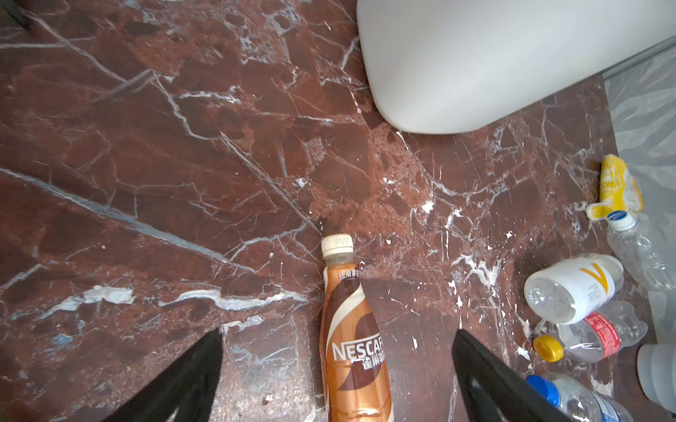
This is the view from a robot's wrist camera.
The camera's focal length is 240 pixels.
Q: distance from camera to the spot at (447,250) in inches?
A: I'd say 12.5 inches.
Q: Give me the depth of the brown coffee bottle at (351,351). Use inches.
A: Close to 7.6 inches.
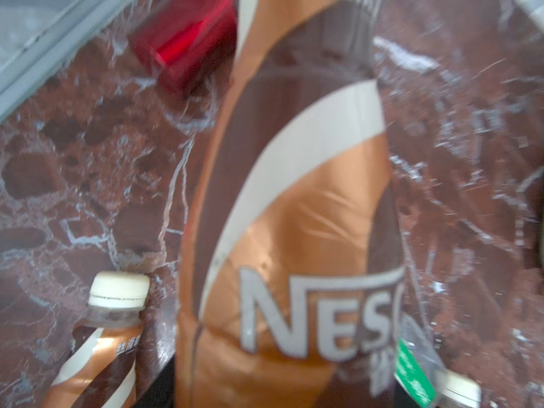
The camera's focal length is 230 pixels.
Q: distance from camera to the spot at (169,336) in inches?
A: I'd say 6.8 inches.
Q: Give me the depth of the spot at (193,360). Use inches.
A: Close to 2.4 inches.
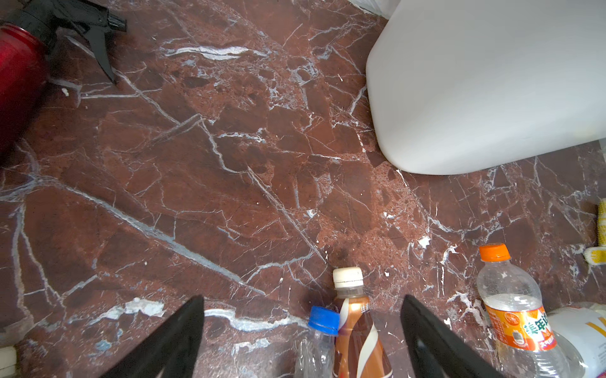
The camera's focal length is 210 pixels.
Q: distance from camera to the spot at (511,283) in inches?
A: I'd say 10.5 inches.
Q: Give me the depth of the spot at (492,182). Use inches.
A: Close to 14.8 inches.
